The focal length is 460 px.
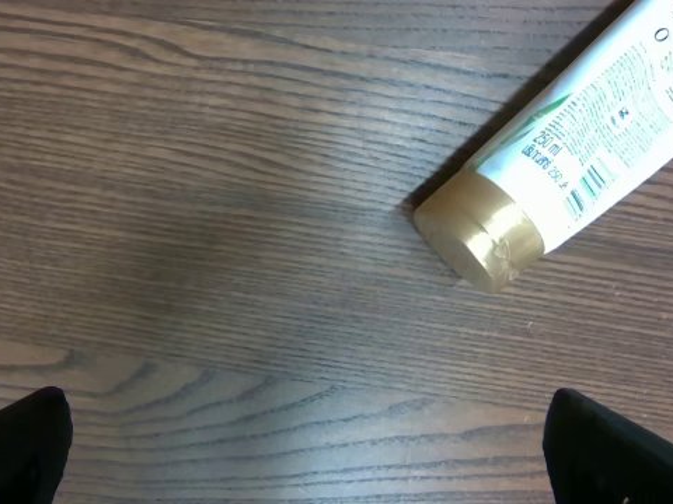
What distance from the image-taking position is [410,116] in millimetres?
213

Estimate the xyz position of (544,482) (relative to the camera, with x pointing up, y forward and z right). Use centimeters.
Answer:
(-12.2, 24.7, 10.9)

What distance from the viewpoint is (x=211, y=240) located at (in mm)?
217

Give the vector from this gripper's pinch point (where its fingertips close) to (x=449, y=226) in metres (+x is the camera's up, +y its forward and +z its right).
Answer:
(0.044, 0.085, 0.052)

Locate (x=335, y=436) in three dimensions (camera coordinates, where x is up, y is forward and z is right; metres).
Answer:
(-0.096, 0.237, -0.001)

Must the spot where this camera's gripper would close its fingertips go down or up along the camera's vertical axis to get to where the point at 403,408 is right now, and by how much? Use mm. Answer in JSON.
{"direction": "down", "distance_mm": 46}

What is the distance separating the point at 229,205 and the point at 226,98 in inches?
1.93

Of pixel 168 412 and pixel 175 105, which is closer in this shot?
pixel 175 105

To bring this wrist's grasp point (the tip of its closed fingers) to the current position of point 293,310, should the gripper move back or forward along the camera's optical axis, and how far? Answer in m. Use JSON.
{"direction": "forward", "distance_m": 0.130}

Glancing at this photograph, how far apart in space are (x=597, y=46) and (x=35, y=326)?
28.4 cm

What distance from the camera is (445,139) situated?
215mm

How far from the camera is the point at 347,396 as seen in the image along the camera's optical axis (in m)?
0.234

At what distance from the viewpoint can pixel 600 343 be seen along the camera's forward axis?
0.236 meters

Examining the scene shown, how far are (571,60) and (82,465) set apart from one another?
315 mm

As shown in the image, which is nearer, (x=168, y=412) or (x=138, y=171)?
(x=138, y=171)

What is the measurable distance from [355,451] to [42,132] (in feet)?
0.730

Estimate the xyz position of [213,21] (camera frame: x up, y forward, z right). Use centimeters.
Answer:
(10.4, 20.1, -5.6)

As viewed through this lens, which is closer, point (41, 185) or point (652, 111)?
point (652, 111)

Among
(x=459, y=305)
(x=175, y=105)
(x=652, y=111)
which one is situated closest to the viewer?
(x=652, y=111)

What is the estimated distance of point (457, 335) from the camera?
9.10 inches

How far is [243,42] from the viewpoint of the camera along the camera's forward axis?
0.203 meters

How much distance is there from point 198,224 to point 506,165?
0.452 feet

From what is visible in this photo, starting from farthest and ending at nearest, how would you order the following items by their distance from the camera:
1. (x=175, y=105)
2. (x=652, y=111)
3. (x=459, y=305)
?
(x=459, y=305)
(x=175, y=105)
(x=652, y=111)

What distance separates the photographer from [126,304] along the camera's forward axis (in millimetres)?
220

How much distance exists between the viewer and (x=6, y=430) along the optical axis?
0.244 feet

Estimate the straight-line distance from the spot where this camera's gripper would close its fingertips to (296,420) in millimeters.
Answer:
150

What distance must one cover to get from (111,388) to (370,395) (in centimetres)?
13.4
